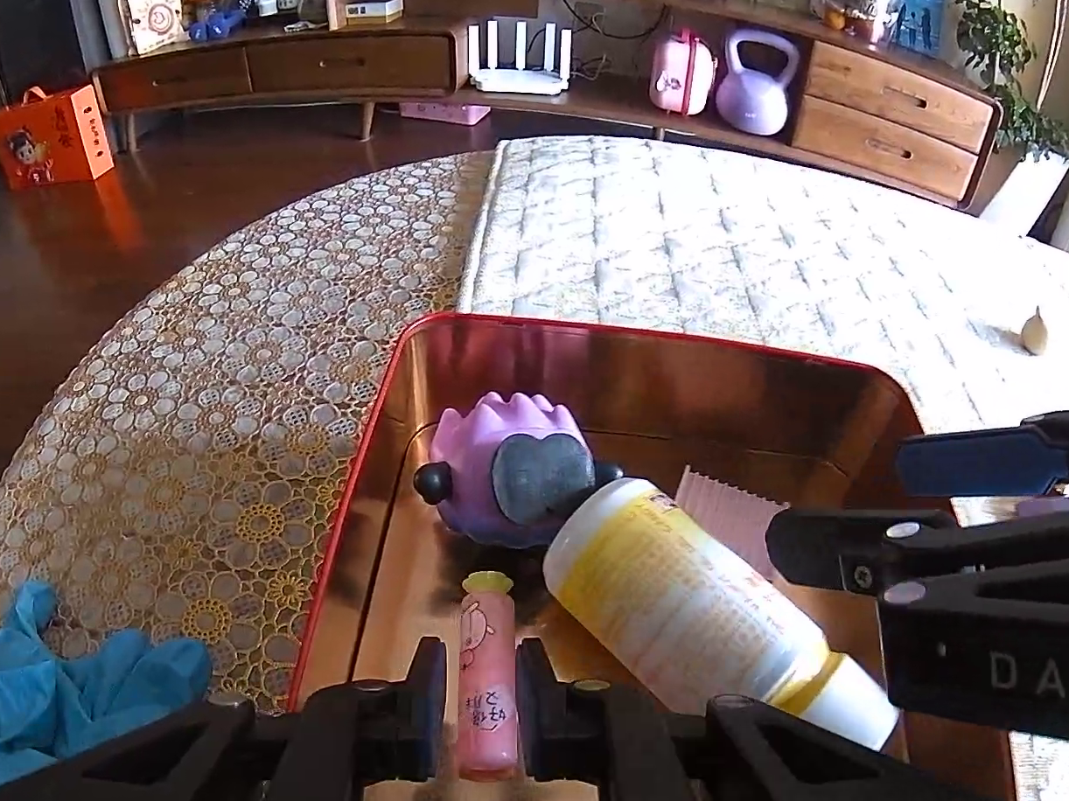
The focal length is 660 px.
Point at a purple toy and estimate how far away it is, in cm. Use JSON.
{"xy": [513, 469], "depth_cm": 18.4}
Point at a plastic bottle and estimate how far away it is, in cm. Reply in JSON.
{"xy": [684, 610], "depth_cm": 16.1}
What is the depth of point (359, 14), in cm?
131.1
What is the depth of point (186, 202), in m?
1.448
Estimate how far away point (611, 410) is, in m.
0.238
